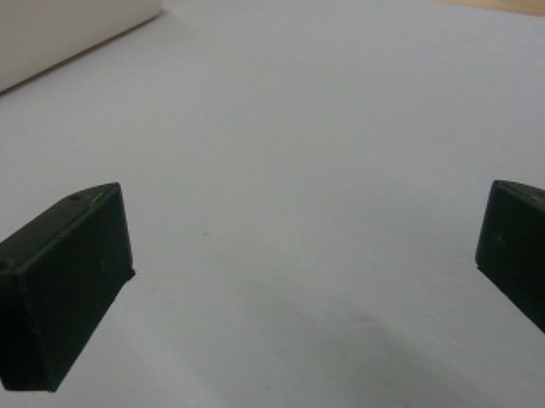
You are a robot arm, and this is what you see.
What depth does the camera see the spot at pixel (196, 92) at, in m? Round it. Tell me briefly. 0.27 m, roughly.
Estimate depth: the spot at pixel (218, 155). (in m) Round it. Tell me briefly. Approximately 0.22 m.
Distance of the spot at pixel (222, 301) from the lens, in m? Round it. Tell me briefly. It's roughly 0.15 m from the lens.
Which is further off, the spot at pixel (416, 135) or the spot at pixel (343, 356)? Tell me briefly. Farther: the spot at pixel (416, 135)
